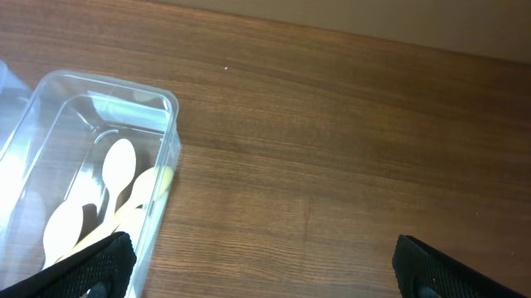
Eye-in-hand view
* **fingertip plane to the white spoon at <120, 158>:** 8.2 inches
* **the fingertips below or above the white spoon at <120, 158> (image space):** Below
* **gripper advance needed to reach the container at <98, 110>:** 9.1 inches
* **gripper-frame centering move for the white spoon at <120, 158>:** Left by 6.6 inches and down by 2.8 inches
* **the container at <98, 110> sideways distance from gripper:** Left by 7.7 inches
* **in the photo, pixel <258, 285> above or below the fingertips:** Below
